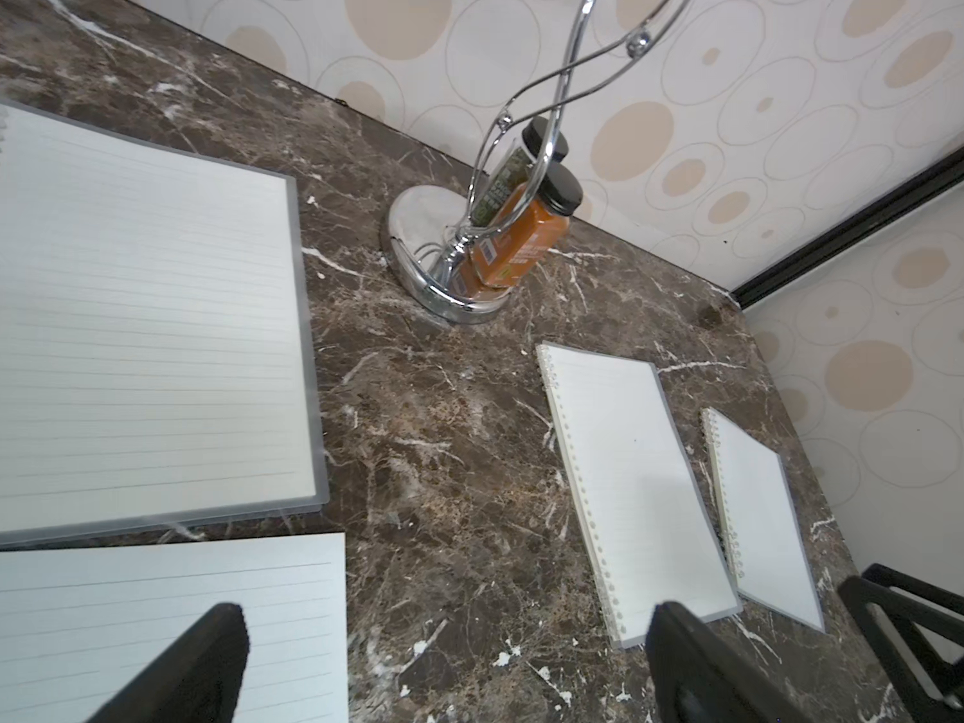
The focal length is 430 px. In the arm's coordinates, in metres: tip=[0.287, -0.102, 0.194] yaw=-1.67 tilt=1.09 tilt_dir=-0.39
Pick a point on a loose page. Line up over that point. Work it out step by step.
Loose page: pixel (99, 632)
Where the gripper would land: (277, 648)
Gap right in the image: about -0.082 m
Gap up in the image: about 0.005 m
Image right, in the arm's axes = (cos(yaw), sin(yaw)) = (cos(-1.67), sin(-1.67)) = (-0.099, -0.995)
Image up, in the arm's axes = (-sin(yaw), cos(yaw)) = (0.995, -0.099)
Move = gap right * image right + gap up * image up = -0.082 * (-0.099, -0.995) + 0.005 * (0.995, -0.099) = (0.013, 0.081) m
Goal = tip + move = (0.287, -0.102) + (0.013, 0.081) = (0.300, -0.021) m
Length of the move = sqrt(0.013^2 + 0.081^2) = 0.082 m
Lined up to begin with (within 0.02 m)? 0.082 >= 0.02, so no
